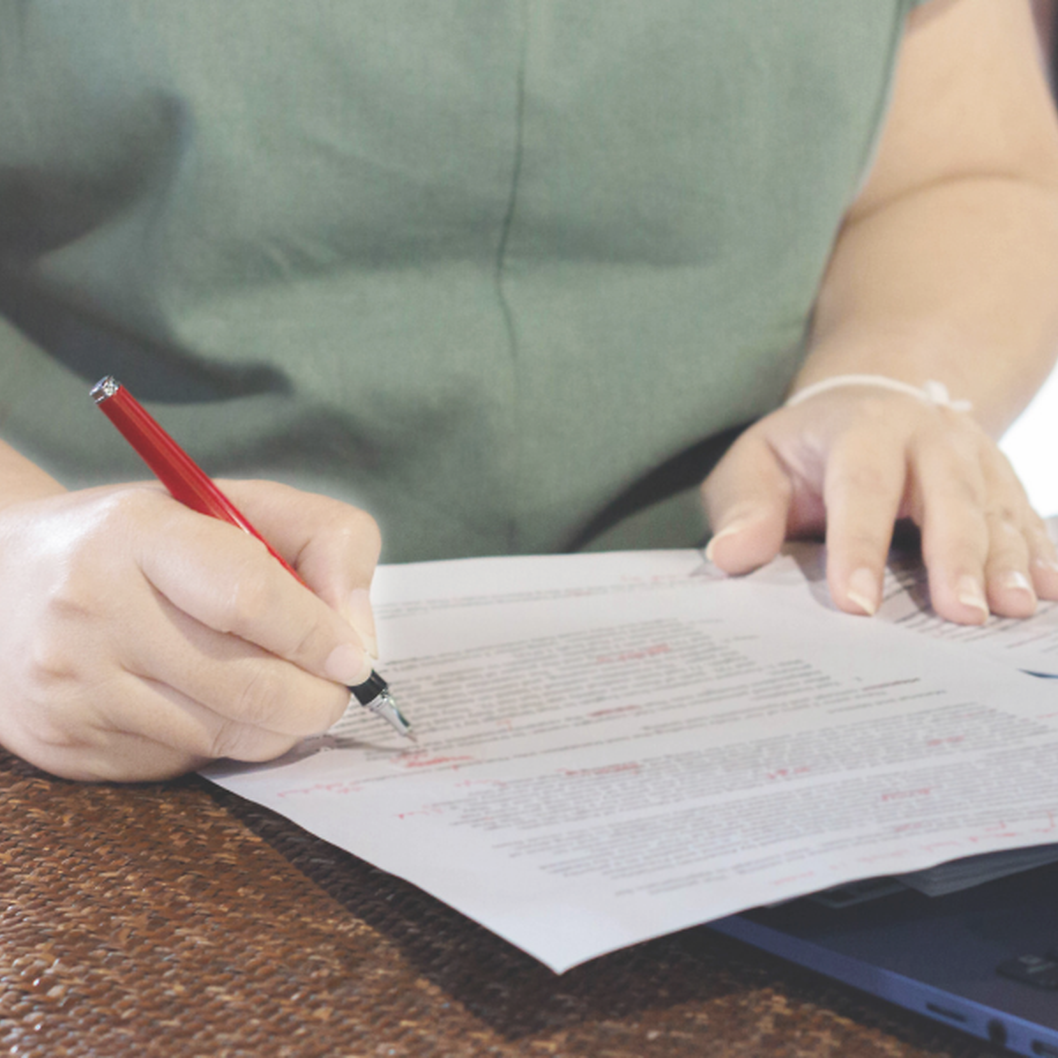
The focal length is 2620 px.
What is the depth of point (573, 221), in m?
1.011
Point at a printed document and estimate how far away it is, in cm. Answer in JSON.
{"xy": [722, 748], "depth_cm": 70.4}
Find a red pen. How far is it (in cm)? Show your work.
Location: (212, 506)
Endpoints: (97, 383), (408, 730)
Span in the image = sqrt((408 - 97)^2 + (730 - 383)^2) = 466 px
Physical span ≈ 12.5 cm
Distance = focal length * physical span / span in the image = 2620 * 12.5 / 466 = 70.3 cm
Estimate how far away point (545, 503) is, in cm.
104.4
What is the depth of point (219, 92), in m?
0.924
